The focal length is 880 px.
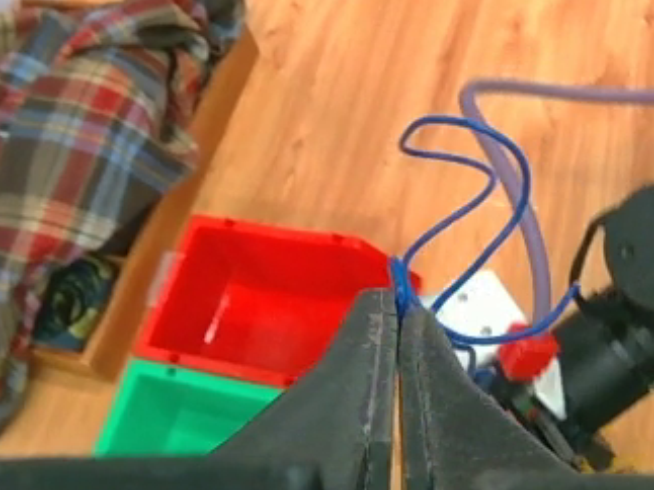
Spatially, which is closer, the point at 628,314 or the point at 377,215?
the point at 628,314

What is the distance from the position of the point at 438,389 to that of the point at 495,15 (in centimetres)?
75.9

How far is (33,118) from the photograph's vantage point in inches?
26.33

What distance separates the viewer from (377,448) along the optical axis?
0.086m

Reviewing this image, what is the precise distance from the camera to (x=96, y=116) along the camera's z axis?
0.667m

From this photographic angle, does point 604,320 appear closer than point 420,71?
Yes

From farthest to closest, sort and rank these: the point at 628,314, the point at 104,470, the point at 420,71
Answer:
1. the point at 420,71
2. the point at 628,314
3. the point at 104,470

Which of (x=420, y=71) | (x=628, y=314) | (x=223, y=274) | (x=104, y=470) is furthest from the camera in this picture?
(x=420, y=71)

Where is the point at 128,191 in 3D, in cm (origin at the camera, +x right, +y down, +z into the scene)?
(-14.9, -4.1, 67.8)

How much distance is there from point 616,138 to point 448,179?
5.73 inches

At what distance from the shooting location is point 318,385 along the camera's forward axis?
10.3cm

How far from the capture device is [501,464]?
0.263 feet

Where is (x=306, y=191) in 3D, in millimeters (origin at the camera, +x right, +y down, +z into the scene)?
(-16, -48, 771)

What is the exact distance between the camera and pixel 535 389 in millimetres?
419

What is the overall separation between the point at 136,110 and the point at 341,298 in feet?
0.712

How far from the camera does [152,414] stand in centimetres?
66.0

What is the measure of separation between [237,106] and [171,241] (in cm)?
15.3

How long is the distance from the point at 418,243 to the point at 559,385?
305 millimetres

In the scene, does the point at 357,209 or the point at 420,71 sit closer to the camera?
the point at 357,209

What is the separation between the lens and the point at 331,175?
2.532 ft

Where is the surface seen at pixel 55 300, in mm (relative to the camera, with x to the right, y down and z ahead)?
(-211, 43, 709)

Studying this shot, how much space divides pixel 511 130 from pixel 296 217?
0.200 m

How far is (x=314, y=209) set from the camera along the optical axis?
759mm
